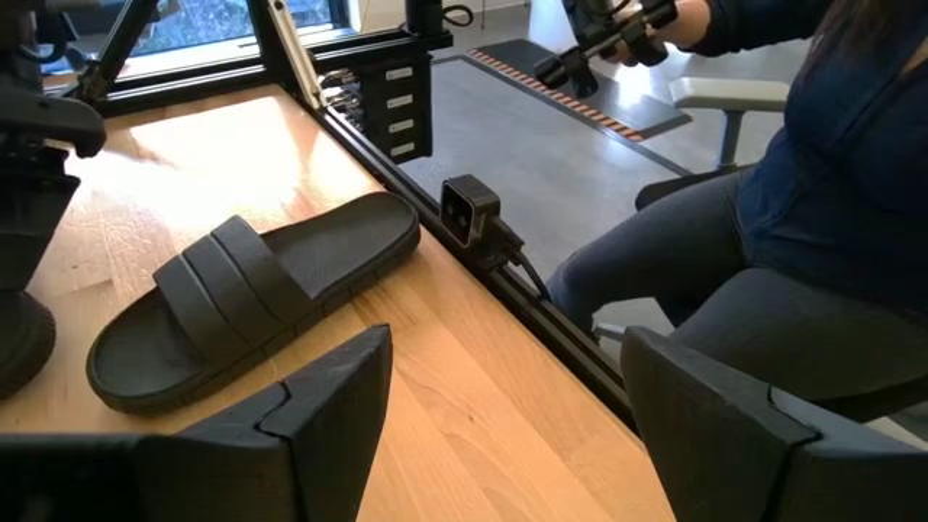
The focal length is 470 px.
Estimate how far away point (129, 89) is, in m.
0.570
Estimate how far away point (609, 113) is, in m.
2.472
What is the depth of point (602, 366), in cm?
31.7
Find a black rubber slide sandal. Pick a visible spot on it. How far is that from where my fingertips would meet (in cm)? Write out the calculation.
Where the fingertips would meet: pixel (511, 347), depth ≈ 11.0 cm
Black rubber slide sandal: pixel (250, 287), depth ≈ 28.8 cm
Ahead = object depth - fingertip depth = 28.8 - 11.0 = 17.8 cm
Right of the fingertips ≈ -14.5 cm
Down from the fingertips ≈ -0.5 cm
Distance = √(ahead² + right² + down²) = √(17.8² + (-14.5)² + (-0.5)²) = 23.0 cm
